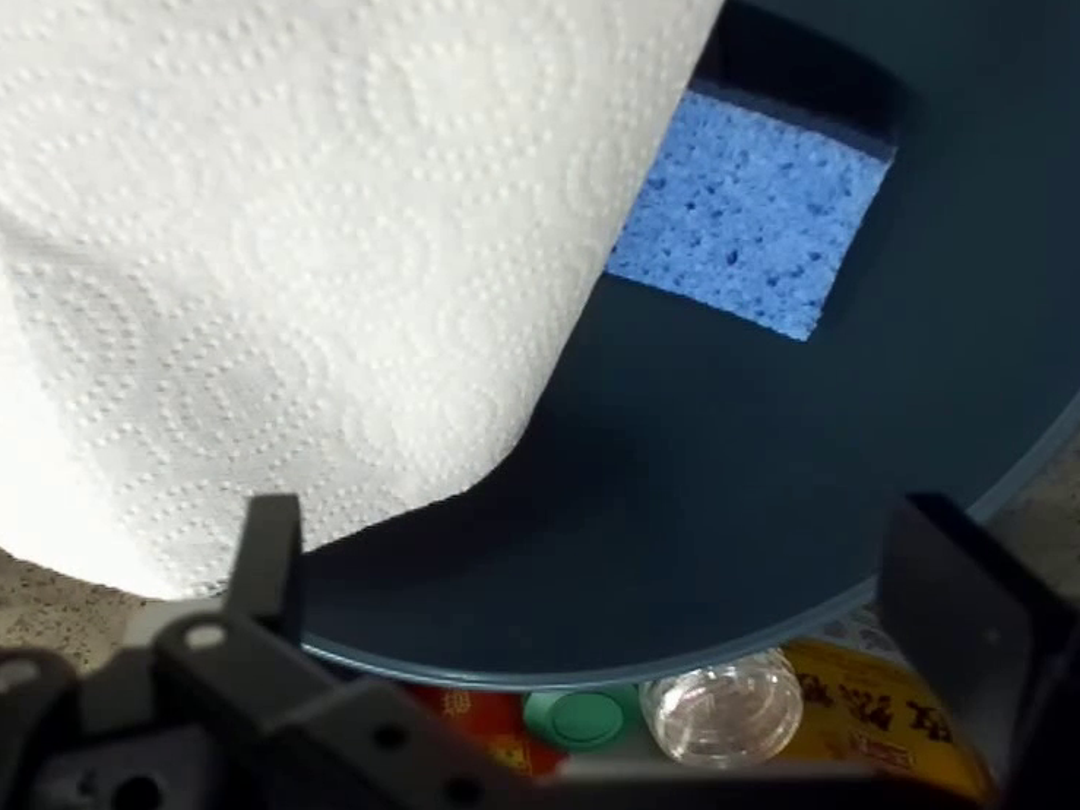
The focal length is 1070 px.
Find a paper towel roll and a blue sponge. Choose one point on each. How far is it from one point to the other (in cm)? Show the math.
Paper towel roll: at (304, 107), depth ≈ 20.0 cm
Blue sponge: at (759, 190), depth ≈ 31.2 cm
Offset across the image ≈ 12.3 cm
Depth offset = 31.2 - 20.0 = 11.2 cm
Straight-line distance = sqrt(offset across the image^2 + depth offset^2) = sqrt(12.3^2 + 11.2^2) = 16.6 cm
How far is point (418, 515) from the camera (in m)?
0.363
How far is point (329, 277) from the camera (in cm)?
22.9
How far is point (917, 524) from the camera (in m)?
0.150
